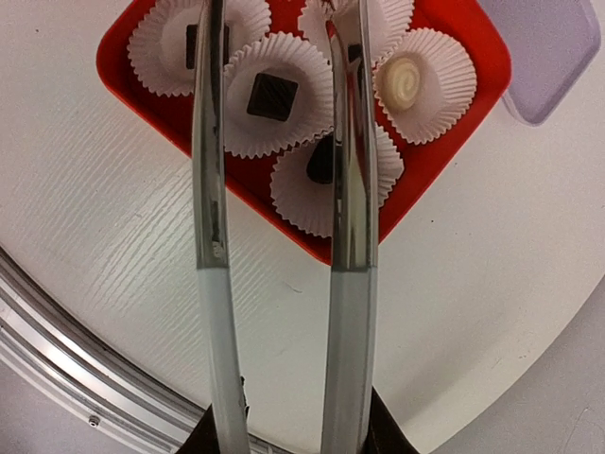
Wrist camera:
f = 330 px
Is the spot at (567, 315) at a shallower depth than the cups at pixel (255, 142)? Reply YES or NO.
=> NO.
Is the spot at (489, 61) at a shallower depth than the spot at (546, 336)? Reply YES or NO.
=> YES.
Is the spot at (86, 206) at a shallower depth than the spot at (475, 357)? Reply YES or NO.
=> YES.
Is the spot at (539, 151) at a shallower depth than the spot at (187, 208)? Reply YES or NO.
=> NO.
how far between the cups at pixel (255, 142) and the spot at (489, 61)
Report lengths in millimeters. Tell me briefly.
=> 164 mm or so.
